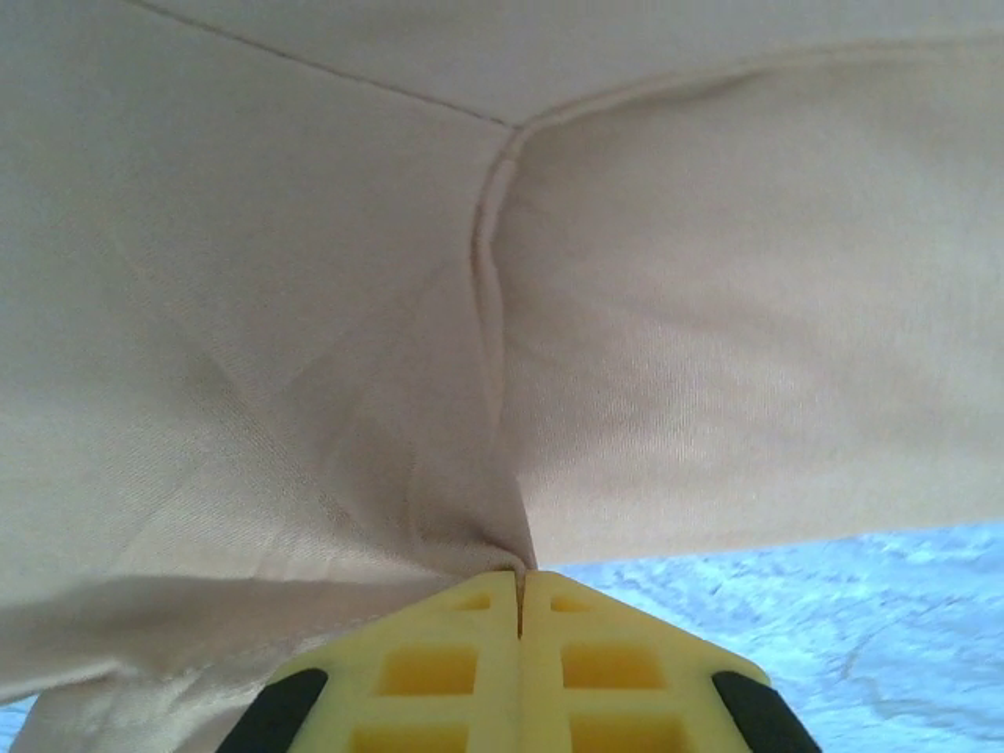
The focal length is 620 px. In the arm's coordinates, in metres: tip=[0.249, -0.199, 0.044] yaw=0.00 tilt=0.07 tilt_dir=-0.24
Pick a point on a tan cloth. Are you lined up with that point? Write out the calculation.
Tan cloth: pixel (314, 314)
Going straight down, the gripper lands at: (512, 544)
Gap right in the picture ≈ -0.030 m
Gap up in the picture ≈ 0.039 m
Picture right, in the arm's axes = (cos(yaw), sin(yaw)) = (cos(0.00), sin(0.00)) = (1.000, 0.000)
Picture up, in the arm's axes = (-sin(yaw), cos(yaw)) = (0.000, 1.000)
Move = gap right · picture right + gap up · picture up = -0.030 · (1.000, 0.000) + 0.039 · (0.000, 1.000) = (-0.030, 0.039) m
New position = tip + move = (0.249, -0.199) + (-0.030, 0.039) = (0.219, -0.160) m
Distance to move = √((-0.030)² + 0.039²) = 0.049 m
Lined up (within 0.02 m)? 0.049 ≥ 0.02, so no
